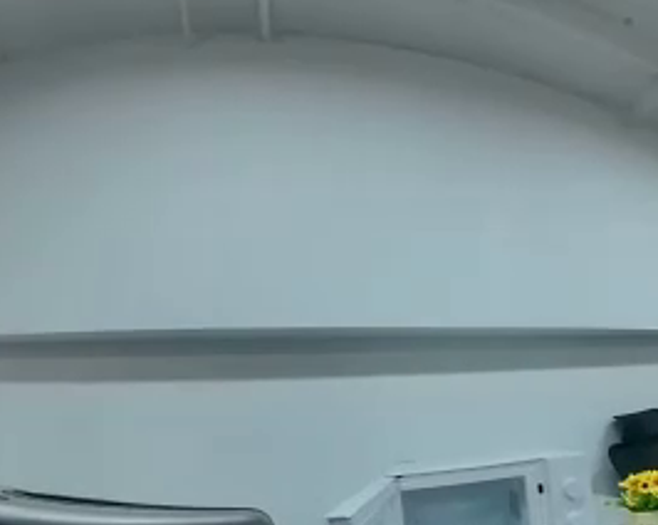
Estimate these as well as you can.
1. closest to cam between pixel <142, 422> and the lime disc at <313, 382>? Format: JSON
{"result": null}
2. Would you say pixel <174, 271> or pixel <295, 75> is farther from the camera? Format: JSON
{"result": "pixel <295, 75>"}
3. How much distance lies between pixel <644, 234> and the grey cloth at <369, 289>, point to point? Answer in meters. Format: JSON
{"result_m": null}
